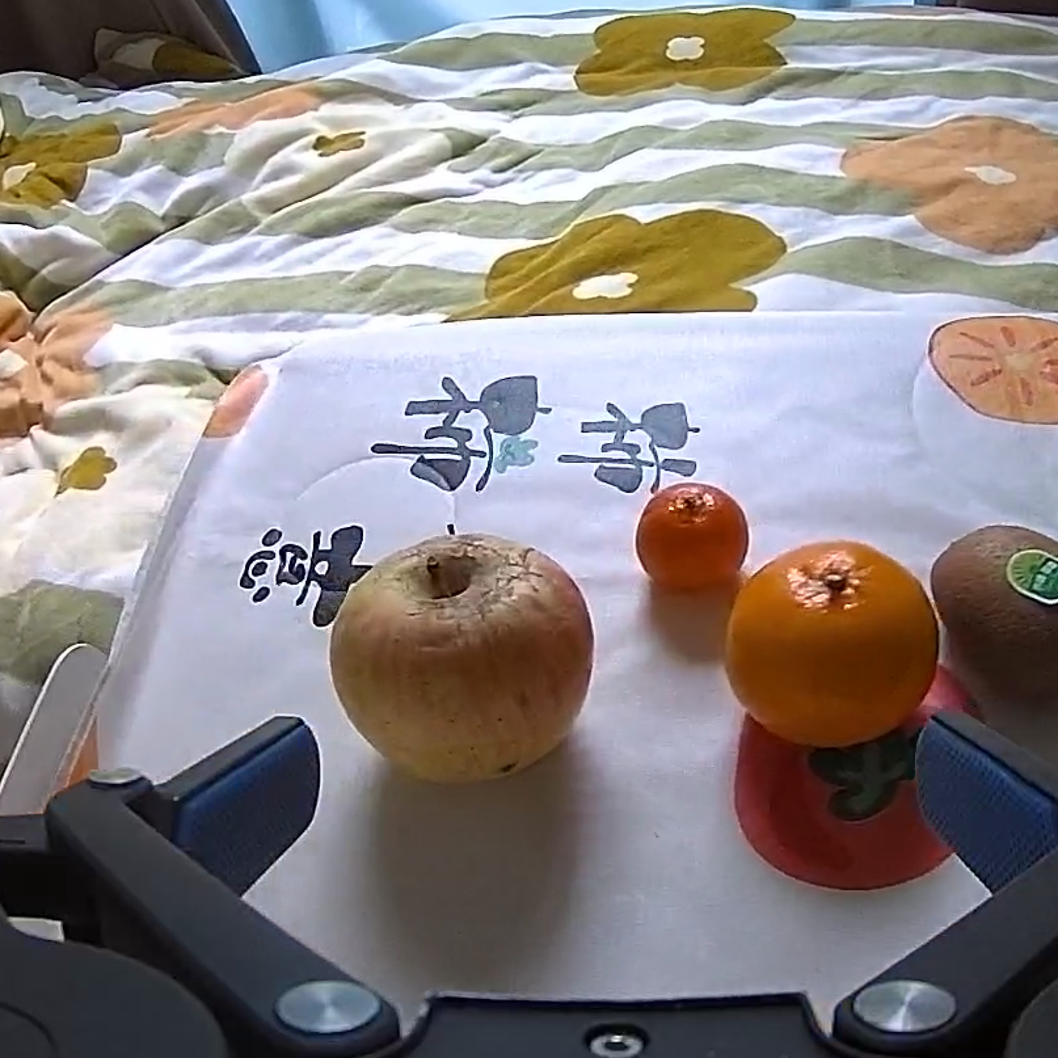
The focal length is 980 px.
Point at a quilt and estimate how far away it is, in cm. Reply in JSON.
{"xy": [504, 173], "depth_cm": 100.2}
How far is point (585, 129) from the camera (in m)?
1.039
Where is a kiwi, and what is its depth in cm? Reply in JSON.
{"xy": [1024, 608], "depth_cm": 26.5}
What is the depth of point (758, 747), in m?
0.282
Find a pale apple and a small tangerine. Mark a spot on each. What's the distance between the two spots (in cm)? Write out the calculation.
Pale apple: pixel (460, 661), depth ≈ 24.3 cm
Small tangerine: pixel (694, 534), depth ≈ 31.3 cm
Offset across the image ≈ 7.1 cm
Depth offset = 31.3 - 24.3 = 7.0 cm
Total distance = √(offset across the image² + depth offset²) = √(7.1² + 7.0²) = 10.0 cm
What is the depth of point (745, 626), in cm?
26.8
